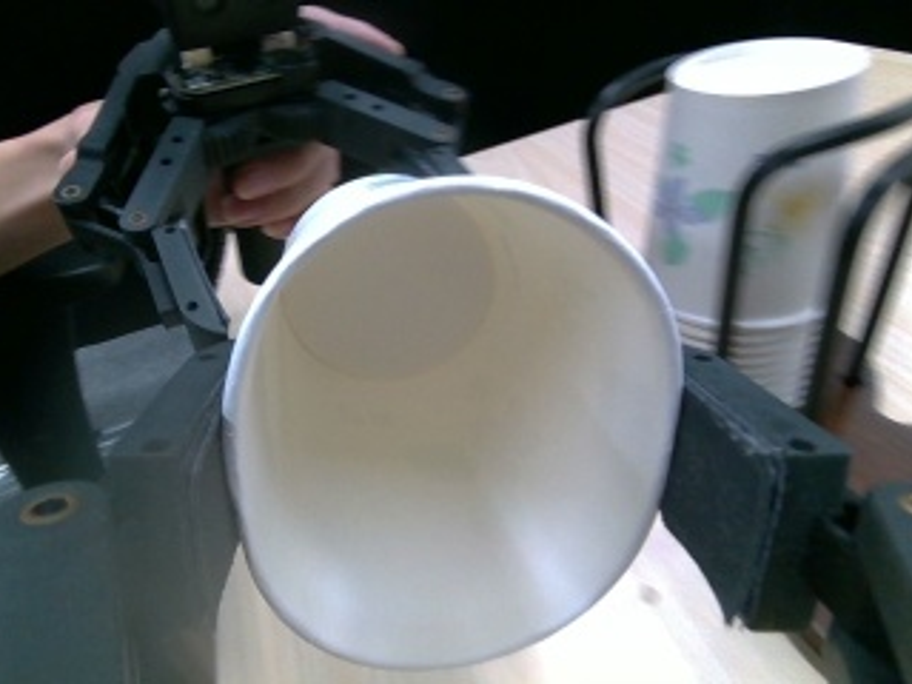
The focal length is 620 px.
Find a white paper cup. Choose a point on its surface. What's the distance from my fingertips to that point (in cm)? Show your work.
Where the fingertips would meet: pixel (444, 377), depth ≈ 11.2 cm
White paper cup: pixel (451, 391), depth ≈ 14.1 cm
Ahead = object depth − fingertip depth = 14.1 − 11.2 = 2.9 cm
Right of the fingertips ≈ 0.4 cm
Down from the fingertips ≈ 0.5 cm
Straight-line distance = √(ahead² + right² + down²) = √(2.9² + 0.4² + 0.5²) = 3.0 cm
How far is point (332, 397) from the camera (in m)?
0.136
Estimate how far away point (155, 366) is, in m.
1.584
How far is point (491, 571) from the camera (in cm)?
9.5
